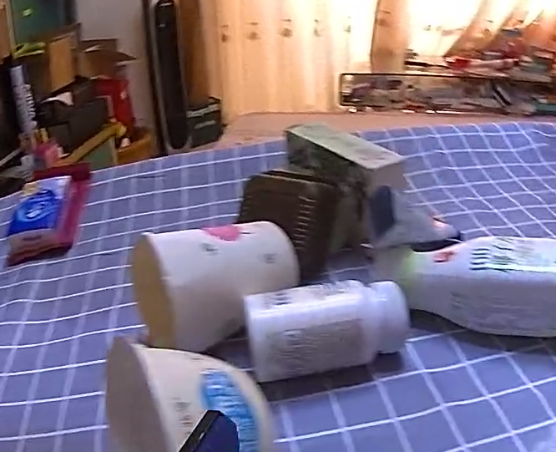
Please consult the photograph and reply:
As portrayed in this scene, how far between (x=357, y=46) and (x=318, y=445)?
2.81 m

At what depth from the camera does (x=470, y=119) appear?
7.605 ft

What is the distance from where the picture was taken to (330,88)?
2.89 meters

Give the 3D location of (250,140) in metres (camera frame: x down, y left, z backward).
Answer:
(-0.395, 0.135, -2.388)

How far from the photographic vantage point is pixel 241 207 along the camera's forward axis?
370 mm

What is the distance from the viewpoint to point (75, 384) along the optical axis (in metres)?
0.29

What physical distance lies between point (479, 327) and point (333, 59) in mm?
2740

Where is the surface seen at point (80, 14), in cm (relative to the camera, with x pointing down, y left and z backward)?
(-106.3, 105.3, -232.4)

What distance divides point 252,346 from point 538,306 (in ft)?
0.53

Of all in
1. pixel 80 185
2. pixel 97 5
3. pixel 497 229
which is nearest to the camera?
pixel 497 229

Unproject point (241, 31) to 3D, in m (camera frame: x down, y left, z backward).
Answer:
(-1.115, 0.255, -2.832)

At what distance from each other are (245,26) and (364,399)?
2.86 meters

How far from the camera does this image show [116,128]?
7.243 ft

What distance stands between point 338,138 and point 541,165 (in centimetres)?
23.6

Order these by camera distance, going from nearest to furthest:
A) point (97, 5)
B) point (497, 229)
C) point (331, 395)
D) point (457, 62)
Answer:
point (331, 395)
point (497, 229)
point (97, 5)
point (457, 62)

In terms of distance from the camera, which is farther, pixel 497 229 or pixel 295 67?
pixel 295 67

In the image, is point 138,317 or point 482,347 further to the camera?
point 138,317

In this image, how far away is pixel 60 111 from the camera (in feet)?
6.23

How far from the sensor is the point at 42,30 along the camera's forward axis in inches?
88.30

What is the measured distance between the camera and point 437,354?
27.5cm

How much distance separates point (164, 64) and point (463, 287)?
237.2 cm

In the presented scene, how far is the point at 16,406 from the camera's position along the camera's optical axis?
28.0 centimetres

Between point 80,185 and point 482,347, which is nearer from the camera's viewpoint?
point 482,347
